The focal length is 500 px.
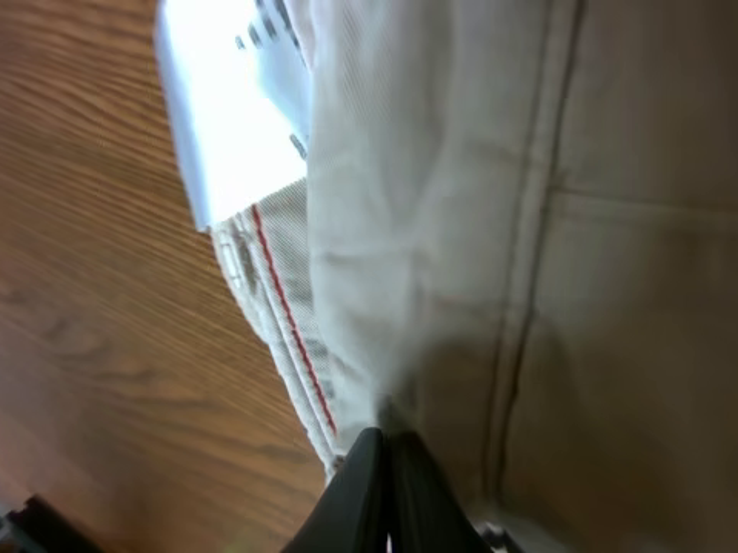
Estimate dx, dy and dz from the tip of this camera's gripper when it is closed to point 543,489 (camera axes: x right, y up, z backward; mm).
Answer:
(34, -11, -11)

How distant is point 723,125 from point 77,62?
0.595 ft

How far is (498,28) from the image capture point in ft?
0.271

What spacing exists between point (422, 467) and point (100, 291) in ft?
0.607

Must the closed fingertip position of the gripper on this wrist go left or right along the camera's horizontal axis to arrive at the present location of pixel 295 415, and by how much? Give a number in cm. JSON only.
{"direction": "left", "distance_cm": 2.9}

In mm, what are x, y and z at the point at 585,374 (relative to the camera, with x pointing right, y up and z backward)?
(43, -20, -98)

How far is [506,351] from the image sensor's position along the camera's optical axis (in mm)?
98

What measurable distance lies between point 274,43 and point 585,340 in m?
0.089

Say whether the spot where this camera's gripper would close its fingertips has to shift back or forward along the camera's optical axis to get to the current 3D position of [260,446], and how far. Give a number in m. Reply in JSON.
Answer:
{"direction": "forward", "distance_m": 0.102}

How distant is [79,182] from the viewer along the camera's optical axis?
191mm

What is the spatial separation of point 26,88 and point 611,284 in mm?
206

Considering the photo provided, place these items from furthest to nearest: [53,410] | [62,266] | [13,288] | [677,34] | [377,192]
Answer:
[53,410] → [13,288] → [62,266] → [377,192] → [677,34]

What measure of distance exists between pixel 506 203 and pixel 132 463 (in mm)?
252

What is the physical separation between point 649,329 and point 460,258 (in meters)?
0.039

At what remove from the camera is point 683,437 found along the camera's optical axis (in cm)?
9.7

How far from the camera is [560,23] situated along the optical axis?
8.0 centimetres

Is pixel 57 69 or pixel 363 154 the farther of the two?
pixel 57 69

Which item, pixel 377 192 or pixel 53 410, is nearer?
pixel 377 192

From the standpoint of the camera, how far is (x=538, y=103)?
0.084 m

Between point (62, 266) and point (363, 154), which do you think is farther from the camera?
point (62, 266)

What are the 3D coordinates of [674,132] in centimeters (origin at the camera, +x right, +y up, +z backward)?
(5.1, 2.4, -8.1)

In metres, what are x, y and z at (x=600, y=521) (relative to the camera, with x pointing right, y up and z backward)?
(0.050, -0.053, -0.105)

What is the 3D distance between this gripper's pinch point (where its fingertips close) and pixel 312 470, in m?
0.101

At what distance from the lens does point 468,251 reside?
0.308 ft

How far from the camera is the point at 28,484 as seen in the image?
36.7 cm

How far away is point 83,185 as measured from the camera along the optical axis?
19.0 cm

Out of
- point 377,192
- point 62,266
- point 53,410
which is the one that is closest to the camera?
point 377,192
